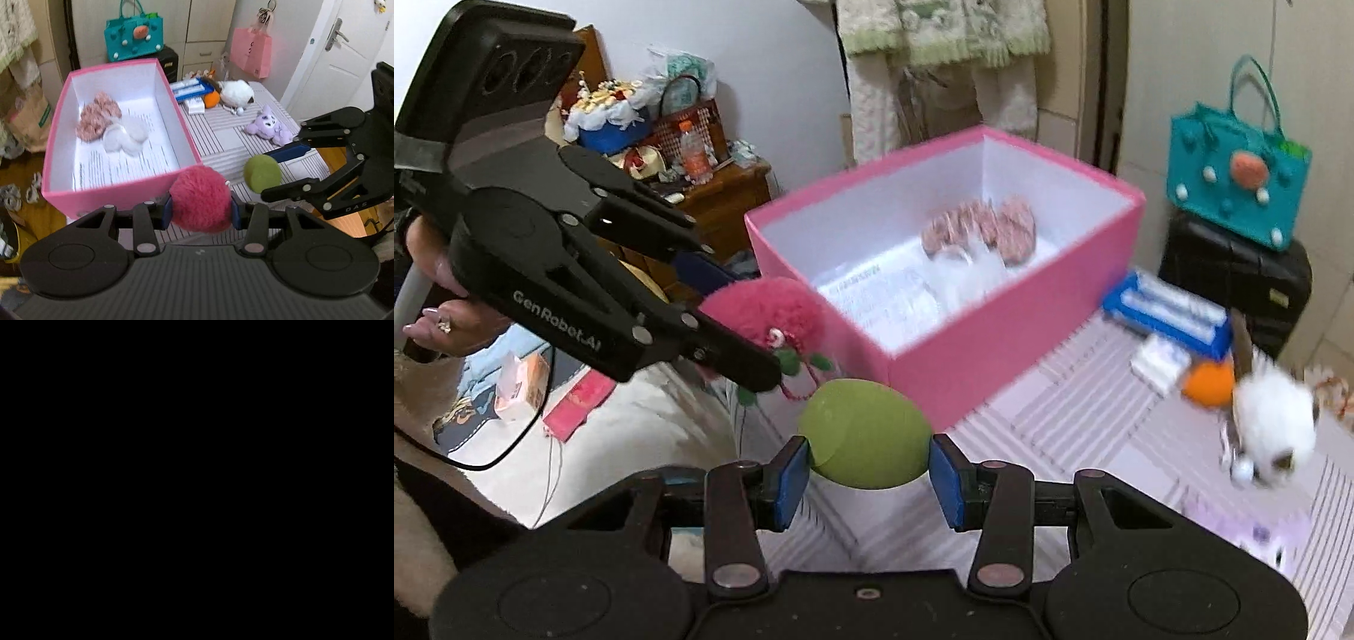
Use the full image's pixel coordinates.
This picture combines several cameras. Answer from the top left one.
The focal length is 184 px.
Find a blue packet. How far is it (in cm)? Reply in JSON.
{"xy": [191, 87], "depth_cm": 41.9}
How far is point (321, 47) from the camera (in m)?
0.680
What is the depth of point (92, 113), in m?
0.318
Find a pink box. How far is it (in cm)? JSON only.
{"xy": [118, 191], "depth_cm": 18.7}
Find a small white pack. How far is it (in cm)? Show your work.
Pixel: (196, 107)
Opposite edges: (184, 107), (204, 104)
Span in the image = sqrt((204 - 184)^2 + (107 - 104)^2) = 20 px
Actual span ≈ 4.6 cm
Depth = focal length * actual span / span in the image = 184 * 4.6 / 20 = 42.3 cm
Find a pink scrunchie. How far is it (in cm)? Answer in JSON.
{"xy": [97, 118], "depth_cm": 30.9}
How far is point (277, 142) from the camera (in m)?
0.385
